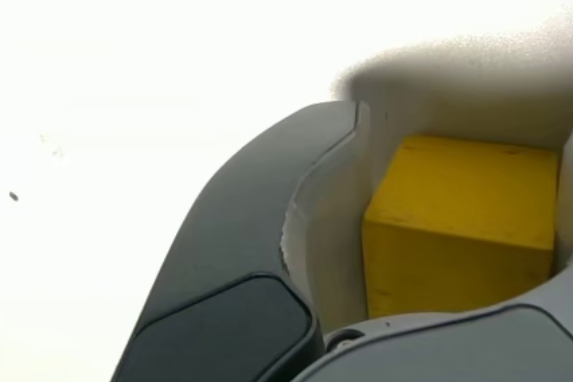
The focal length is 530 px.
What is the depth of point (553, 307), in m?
0.062
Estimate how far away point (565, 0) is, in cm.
11.4
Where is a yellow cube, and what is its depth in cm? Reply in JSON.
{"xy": [457, 225], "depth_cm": 10.9}
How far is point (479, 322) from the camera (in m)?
0.062
